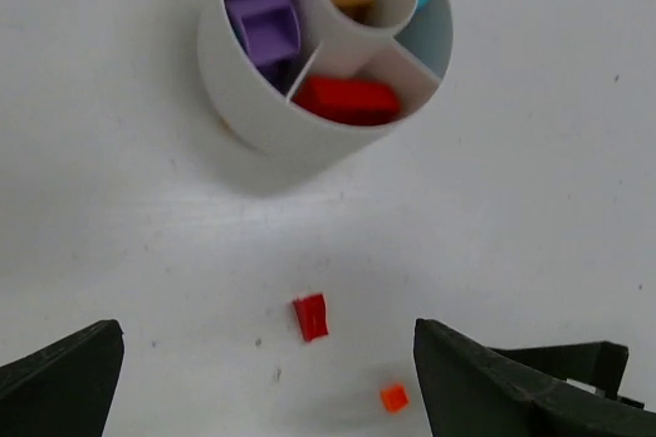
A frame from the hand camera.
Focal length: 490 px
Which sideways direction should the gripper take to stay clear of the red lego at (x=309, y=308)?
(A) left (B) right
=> (A) left
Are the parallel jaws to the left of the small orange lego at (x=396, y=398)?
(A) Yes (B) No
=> (A) Yes
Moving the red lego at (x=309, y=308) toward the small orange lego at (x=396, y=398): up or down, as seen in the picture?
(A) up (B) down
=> (B) down
